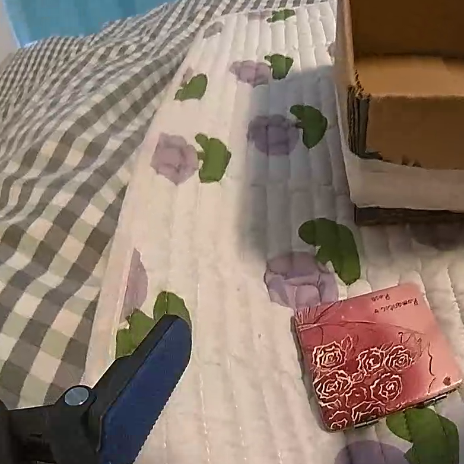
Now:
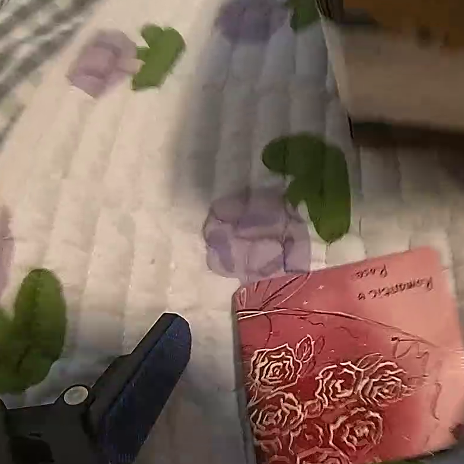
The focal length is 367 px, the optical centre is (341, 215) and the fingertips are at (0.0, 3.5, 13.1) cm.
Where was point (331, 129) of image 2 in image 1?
[341, 215]
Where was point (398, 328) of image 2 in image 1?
[401, 327]
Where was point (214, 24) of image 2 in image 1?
[247, 137]
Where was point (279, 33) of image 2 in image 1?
[297, 147]
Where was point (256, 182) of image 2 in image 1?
[296, 248]
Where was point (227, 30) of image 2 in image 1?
[259, 143]
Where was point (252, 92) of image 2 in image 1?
[286, 190]
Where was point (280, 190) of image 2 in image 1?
[312, 254]
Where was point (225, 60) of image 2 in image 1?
[263, 166]
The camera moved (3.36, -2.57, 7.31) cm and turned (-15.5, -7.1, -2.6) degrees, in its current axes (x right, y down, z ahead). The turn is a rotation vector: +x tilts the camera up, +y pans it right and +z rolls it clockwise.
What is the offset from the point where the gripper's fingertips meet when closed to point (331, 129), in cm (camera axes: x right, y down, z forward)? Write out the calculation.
In image 1: (341, 215)
Lens distortion: small
With the camera's turn undone = (341, 215) rotated by (15.5, 7.1, 2.6) degrees = (390, 114)
Parallax in x = 390 - 331 = 59 px
Pixels from centre = 390 - 341 = 49 px
Depth = (focal length * move right - pixels from centre * move ahead) / parallax = (367 * 3.36 - 49 * 7.31) / 59 = (1233.12 - 358.19) / 59 = 874.93 / 59 = 14.8 cm
Right of the camera = (x - centre x) * depth / focal length = (331 - 341) * 14.8 / 367 = -0.4 cm
Down from the camera = (y - centre y) * depth / focal length = (129 - 215) * 14.8 / 367 = -3.5 cm
From the fingertips = (right, down, depth) - fingertips = (-0.4, -3.5, 14.8) - (0.0, 3.5, 13.1) = (-0.4, -7.0, 1.7) cm
Between the fingers? no
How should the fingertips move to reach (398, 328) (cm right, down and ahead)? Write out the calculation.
In image 1: (401, 327)
Lens distortion: small
With the camera's turn undone = (401, 327) rotated by (15.5, 7.1, 2.6) degrees = (442, 229)
Parallax in y = 229 - 328 = -99 px
Pixels from centre = 229 - 215 = 14 px
Depth = (focal length * move down - pixels from centre * move ahead) / parallax = (367 * (-2.57) - 14 * 7.31) / (-99) = (-943.19 - 102.34) / (-99) = -1045.53 / (-99) = 10.6 cm
Right of the camera ≈ 1.7 cm
Down from the camera ≈ 3.4 cm
From the fingertips = (right, down, depth) - fingertips = (1.7, 3.4, 10.6) - (0.0, 3.5, 13.1) = (1.7, -0.1, -2.5) cm
Between the fingers? yes
